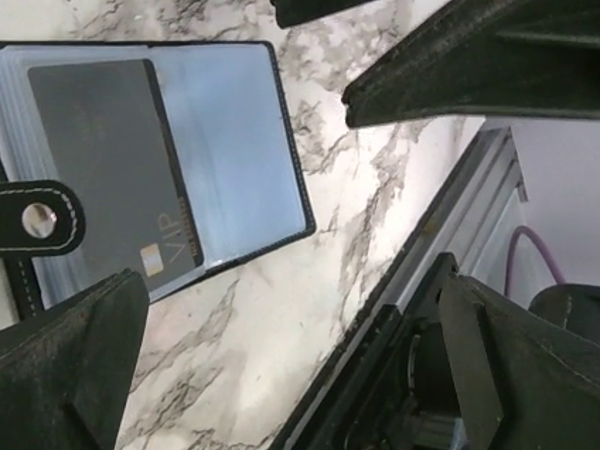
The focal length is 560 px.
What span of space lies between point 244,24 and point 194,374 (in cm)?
17.2

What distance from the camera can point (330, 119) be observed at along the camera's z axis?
0.337 meters

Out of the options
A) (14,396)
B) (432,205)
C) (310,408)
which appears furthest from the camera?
(432,205)

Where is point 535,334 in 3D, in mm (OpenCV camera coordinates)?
(41, 19, 96)

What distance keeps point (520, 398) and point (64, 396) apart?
3.21 inches

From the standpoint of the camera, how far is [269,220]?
27.4cm

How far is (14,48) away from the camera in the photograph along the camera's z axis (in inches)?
7.03

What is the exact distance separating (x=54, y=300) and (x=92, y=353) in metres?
0.083

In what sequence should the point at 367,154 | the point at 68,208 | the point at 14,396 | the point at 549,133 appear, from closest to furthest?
the point at 14,396 → the point at 68,208 → the point at 367,154 → the point at 549,133

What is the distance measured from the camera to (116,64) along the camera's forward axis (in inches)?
8.06

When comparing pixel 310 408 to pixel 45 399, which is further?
pixel 310 408

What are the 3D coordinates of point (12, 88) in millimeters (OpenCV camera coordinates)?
(-91, -43, 177)

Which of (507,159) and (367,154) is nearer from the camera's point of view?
(367,154)

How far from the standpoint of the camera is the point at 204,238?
0.787 feet

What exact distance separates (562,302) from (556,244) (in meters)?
0.336

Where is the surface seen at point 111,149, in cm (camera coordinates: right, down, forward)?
(-6.8, -2.7, 20.0)

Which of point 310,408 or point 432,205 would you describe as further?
point 432,205

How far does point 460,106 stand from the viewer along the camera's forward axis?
0.441 feet

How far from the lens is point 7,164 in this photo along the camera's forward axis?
180 mm

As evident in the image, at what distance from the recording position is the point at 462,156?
50.6 cm

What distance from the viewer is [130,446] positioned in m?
0.219

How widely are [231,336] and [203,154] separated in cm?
8.6

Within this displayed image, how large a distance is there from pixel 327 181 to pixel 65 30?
17.0 centimetres
